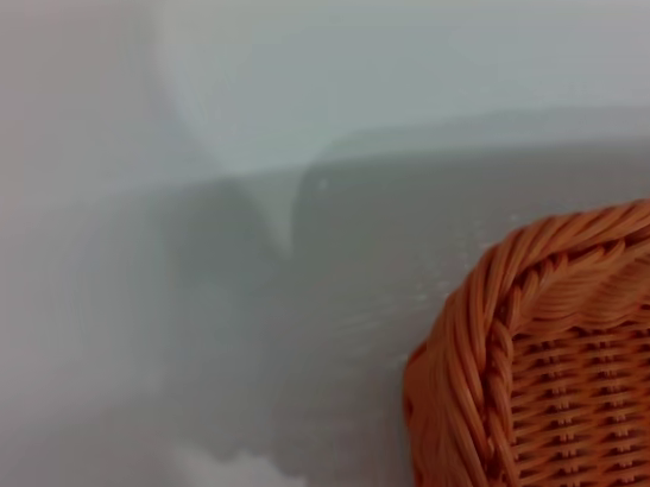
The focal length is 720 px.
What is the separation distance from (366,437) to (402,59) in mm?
136

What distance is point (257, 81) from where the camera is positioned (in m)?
0.253

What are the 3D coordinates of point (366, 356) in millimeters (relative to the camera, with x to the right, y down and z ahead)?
(15, 40, 254)

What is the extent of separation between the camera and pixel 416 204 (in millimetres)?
264

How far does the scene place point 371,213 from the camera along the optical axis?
25.9 centimetres

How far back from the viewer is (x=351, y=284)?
25.5cm

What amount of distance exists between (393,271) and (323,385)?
0.048m

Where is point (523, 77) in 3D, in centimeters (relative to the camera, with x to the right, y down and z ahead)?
(7.5, -6.3, 27.7)

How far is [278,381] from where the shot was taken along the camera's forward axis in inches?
9.66

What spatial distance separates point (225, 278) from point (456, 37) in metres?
0.123

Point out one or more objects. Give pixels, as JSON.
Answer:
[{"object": "basket", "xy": [566, 361]}]

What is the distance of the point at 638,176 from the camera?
0.286m

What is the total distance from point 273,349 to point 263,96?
8.8 cm

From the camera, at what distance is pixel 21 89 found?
9.39 inches

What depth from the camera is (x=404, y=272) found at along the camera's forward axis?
261 millimetres
